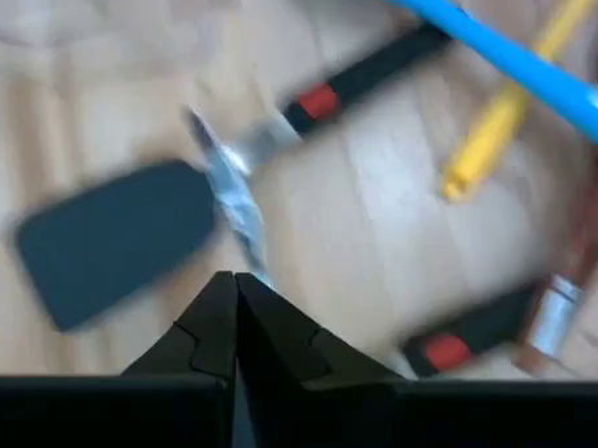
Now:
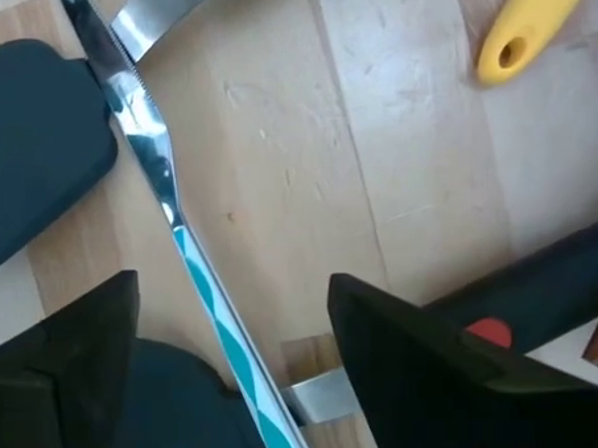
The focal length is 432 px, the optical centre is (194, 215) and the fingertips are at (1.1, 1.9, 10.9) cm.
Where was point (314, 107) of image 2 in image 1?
[344, 205]
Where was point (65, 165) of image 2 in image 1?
[188, 230]
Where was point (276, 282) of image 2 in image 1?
[320, 312]
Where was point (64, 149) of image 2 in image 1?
[187, 221]
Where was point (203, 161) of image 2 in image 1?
[274, 235]
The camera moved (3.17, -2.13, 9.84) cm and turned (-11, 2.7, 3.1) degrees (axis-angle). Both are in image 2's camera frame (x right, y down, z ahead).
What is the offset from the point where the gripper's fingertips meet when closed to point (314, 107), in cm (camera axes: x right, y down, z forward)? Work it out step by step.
In image 1: (344, 205)
Lens distortion: small
Without the rotation = (344, 205) rotated by (11, -2.7, -3.1) degrees = (322, 114)
Shift in x = 322 - 314 = 8 px, too small to triangulate
Depth: about 15.3 cm
Right of the camera = (x - centre x) * depth / focal length = (314 - 194) * 15.3 / 432 = 4.2 cm
Down from the camera = (y - centre y) * depth / focal length = (107 - 215) * 15.3 / 432 = -3.8 cm
From the fingertips = (right, down, depth) - fingertips = (4.2, -3.8, 15.3) - (1.1, 1.9, 10.9) = (3.1, -5.7, 4.4) cm
Is that point where the fingertips would close? no
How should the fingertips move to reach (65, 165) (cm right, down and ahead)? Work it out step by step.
In image 1: (188, 230)
Lens distortion: small
Without the rotation = (188, 230) rotated by (11, -2.7, -3.1) degrees = (166, 147)
Shift in x = 166 - 65 = 101 px
Pixels from centre = 166 - 194 = -28 px
Depth = (focal length * move right - pixels from centre * move ahead) / shift = (432 * 3.17 - (-28) * 9.84) / 101 = (1369.44 - (-275.52)) / 101 = 1644.96 / 101 = 16.3 cm
Right of the camera = (x - centre x) * depth / focal length = (65 - 194) * 16.3 / 432 = -4.9 cm
Down from the camera = (y - centre y) * depth / focal length = (165 - 215) * 16.3 / 432 = -1.9 cm
From the fingertips = (right, down, depth) - fingertips = (-4.9, -1.9, 16.3) - (1.1, 1.9, 10.9) = (-6.0, -3.8, 5.4) cm
Is that point where the fingertips would close? no
